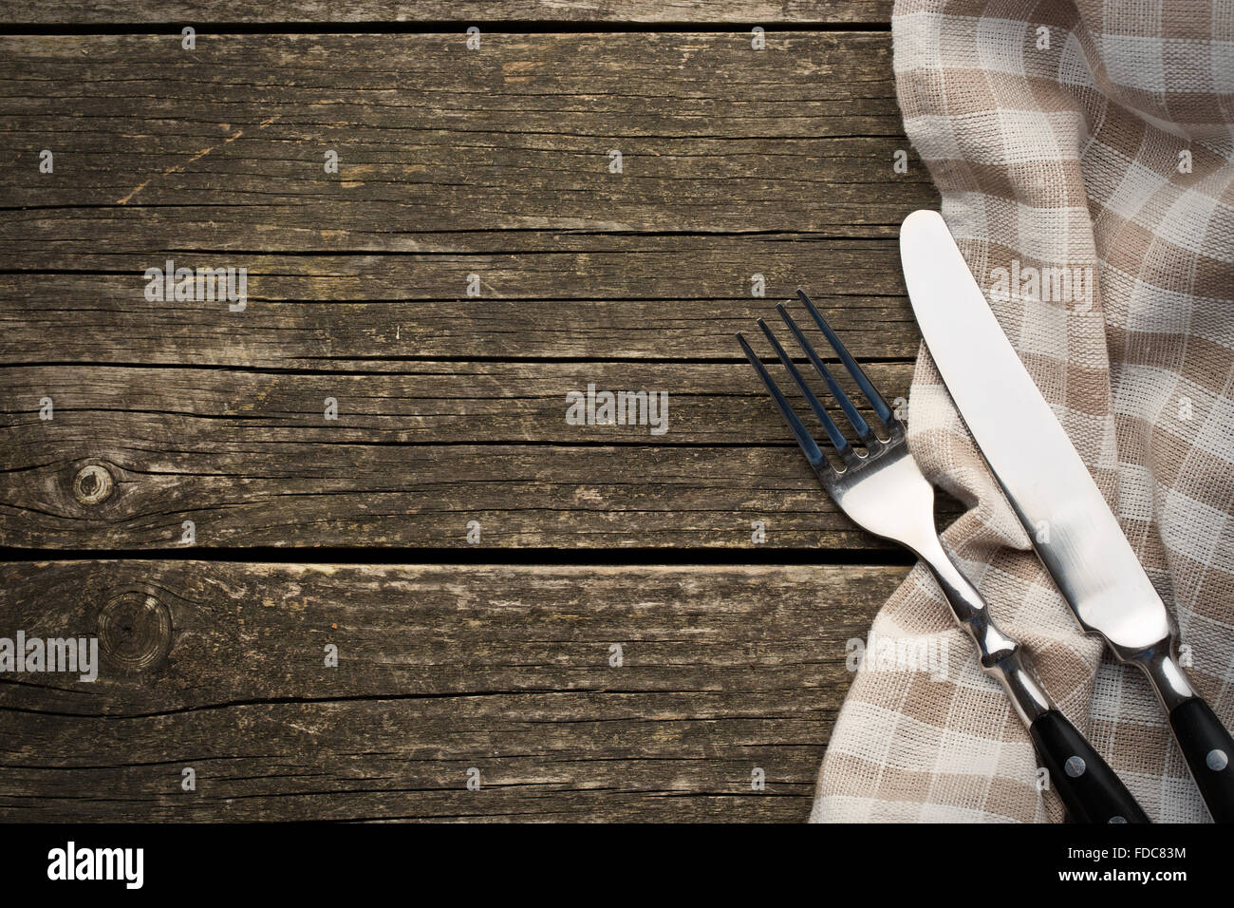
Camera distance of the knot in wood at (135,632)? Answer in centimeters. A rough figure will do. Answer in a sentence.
The knot in wood at (135,632) lies at roughly 31 centimeters from the camera.
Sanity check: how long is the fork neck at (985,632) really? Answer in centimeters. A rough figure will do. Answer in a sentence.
Based on the photo, the length of the fork neck at (985,632) is estimated at 5 centimeters.
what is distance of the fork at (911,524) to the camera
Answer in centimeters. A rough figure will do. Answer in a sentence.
The fork at (911,524) has a depth from the camera of 30 centimeters.
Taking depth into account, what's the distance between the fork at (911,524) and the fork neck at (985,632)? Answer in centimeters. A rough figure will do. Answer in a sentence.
Taking depth into account, the fork at (911,524) and the fork neck at (985,632) are 3 centimeters apart.
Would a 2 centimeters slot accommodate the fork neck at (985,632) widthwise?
yes
